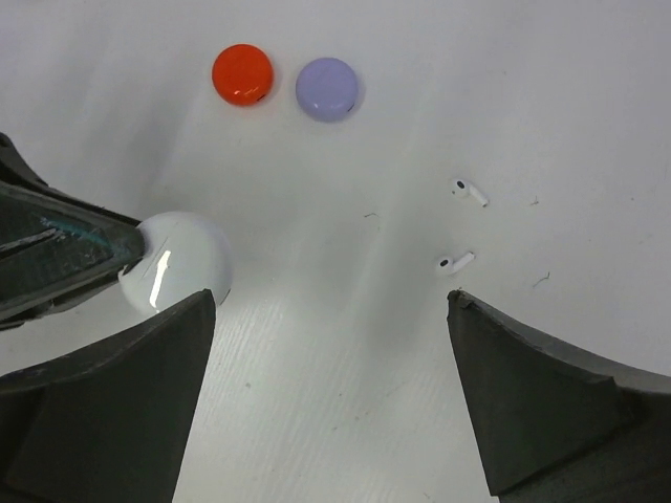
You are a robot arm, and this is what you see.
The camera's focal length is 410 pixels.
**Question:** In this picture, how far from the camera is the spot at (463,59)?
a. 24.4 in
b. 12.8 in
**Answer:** b. 12.8 in

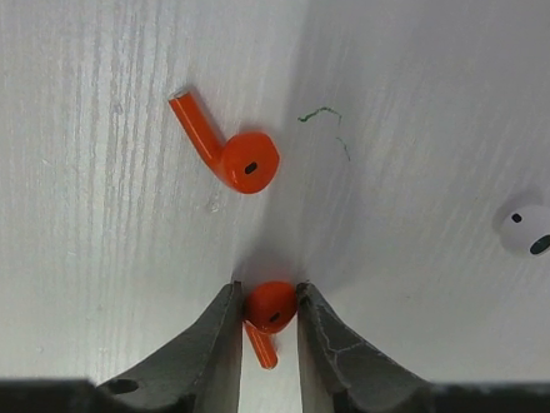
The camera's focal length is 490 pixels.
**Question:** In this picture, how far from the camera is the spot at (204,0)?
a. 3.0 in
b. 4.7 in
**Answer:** b. 4.7 in

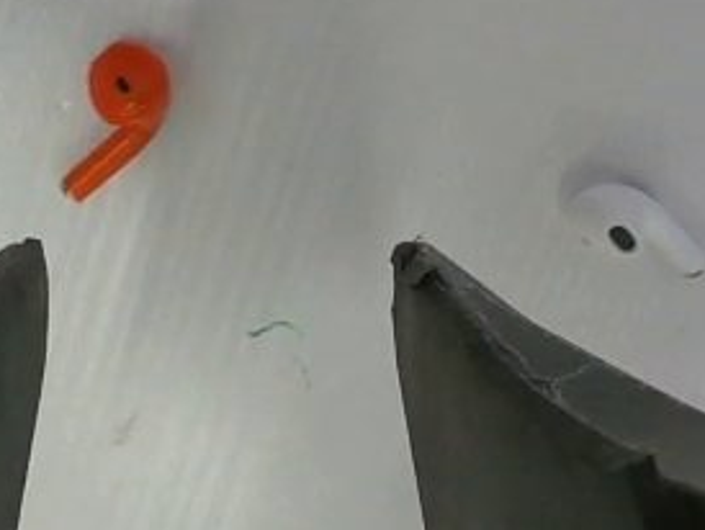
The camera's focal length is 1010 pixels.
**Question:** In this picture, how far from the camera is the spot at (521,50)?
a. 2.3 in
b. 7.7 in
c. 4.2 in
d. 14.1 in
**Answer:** b. 7.7 in

